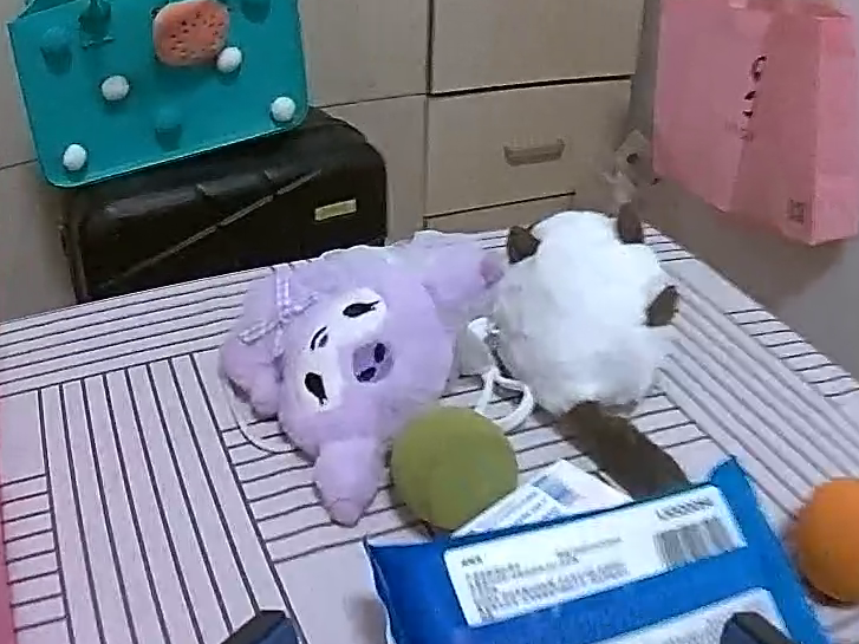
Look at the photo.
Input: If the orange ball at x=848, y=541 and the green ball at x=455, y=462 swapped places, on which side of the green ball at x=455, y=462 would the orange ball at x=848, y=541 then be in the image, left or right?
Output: Left.
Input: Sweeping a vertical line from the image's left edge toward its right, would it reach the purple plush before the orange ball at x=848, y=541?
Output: Yes.
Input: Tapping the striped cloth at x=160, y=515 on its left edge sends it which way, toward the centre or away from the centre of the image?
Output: Toward the centre.
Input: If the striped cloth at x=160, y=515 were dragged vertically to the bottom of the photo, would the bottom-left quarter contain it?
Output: Yes.
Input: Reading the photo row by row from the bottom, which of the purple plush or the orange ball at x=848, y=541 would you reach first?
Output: The orange ball.
